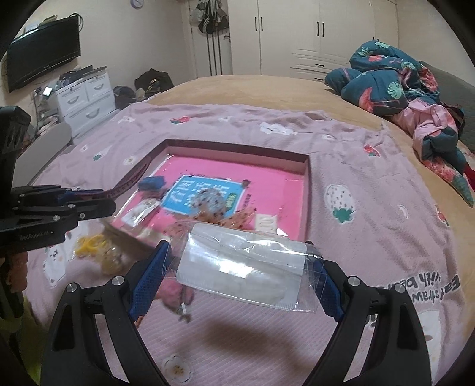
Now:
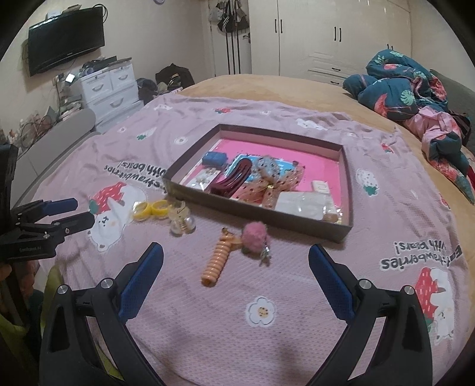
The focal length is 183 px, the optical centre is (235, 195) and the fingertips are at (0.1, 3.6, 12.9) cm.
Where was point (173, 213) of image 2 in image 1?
[100, 254]
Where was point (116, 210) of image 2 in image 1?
[64, 243]
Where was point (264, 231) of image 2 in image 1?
[179, 286]
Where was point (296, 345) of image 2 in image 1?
out of view
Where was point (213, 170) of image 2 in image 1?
[153, 201]
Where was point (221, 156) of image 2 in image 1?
[158, 180]
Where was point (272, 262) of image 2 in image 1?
[193, 317]
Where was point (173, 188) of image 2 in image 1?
[106, 223]
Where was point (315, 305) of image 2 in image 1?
[238, 373]
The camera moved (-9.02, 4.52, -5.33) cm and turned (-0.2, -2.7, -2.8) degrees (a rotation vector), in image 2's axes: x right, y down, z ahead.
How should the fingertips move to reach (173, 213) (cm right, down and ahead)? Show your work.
In image 1: (100, 254)
Lens distortion: too large to triangulate
Estimated depth: about 25.7 cm
Right of the camera: about -9.2 cm
Down from the camera: about 2.7 cm
Offset = (right, down, depth) - fingertips = (-9.2, 2.7, 25.7) - (0.1, 3.6, 12.9) = (-9.3, -0.9, 12.8) cm
Would closing now pinch that exact spot? no
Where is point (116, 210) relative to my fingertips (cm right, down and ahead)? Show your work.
In image 1: (64, 243)
Lens distortion: too large to triangulate
Estimated depth: about 28.0 cm
Right of the camera: about -21.8 cm
Down from the camera: about 2.8 cm
Offset = (right, down, depth) - fingertips = (-21.8, 2.8, 28.0) - (0.1, 3.6, 12.9) = (-21.9, -0.8, 15.1) cm
Would closing now pinch that exact spot? no
